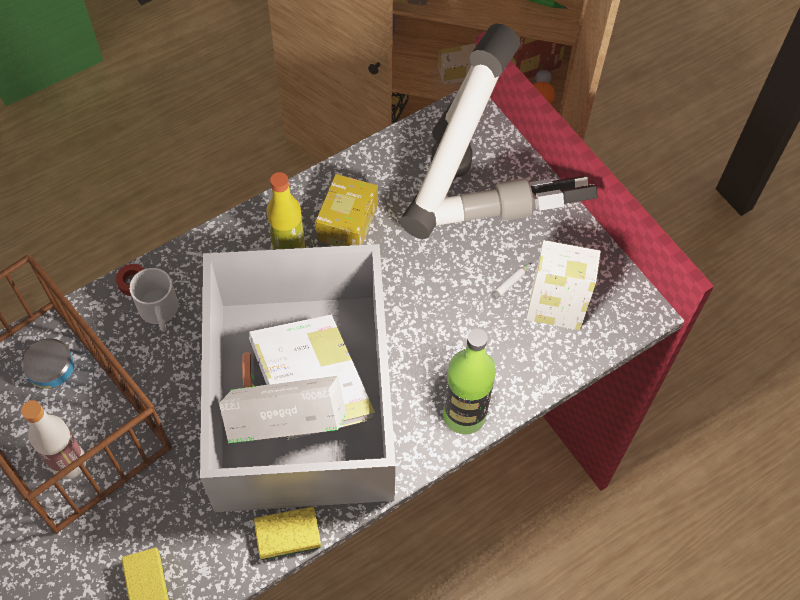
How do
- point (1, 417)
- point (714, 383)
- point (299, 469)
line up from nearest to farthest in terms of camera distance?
point (299, 469), point (1, 417), point (714, 383)

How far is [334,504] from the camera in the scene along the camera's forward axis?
1.882 meters

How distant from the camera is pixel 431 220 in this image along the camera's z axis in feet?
6.573

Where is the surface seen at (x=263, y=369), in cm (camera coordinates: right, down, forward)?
(-22.6, 11.5, 186.8)

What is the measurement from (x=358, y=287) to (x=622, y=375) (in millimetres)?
693

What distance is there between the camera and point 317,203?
2166 mm

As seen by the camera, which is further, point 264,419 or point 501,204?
point 501,204

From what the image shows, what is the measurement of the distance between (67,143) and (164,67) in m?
0.392

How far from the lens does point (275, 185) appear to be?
1.907 meters

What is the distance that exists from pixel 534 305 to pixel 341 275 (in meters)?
0.346

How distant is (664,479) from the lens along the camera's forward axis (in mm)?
2890

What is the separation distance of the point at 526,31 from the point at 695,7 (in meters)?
1.122

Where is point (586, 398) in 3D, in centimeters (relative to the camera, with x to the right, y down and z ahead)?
(43.8, 23.2, 264.6)

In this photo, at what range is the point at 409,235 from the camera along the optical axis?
2.135 m

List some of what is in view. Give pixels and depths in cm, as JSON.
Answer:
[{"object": "box", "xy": [283, 409], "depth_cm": 176.4}, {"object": "marker", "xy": [510, 282], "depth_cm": 207.2}]

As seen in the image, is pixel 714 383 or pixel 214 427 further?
pixel 714 383

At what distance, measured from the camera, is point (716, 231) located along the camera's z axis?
127.89 inches

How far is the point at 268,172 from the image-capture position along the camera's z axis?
10.909 ft
